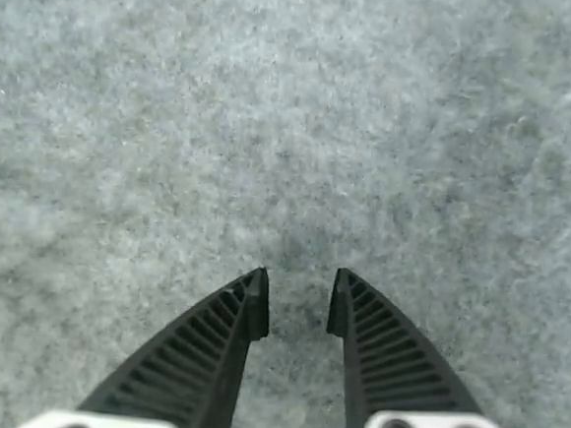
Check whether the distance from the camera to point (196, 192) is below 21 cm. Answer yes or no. yes
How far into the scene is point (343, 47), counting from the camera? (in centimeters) 17.7 cm
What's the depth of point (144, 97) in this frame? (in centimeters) 17.5 cm
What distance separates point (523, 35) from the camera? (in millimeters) 177 mm
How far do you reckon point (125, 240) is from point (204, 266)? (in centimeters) 3.0 cm
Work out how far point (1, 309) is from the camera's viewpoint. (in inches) 6.4 in
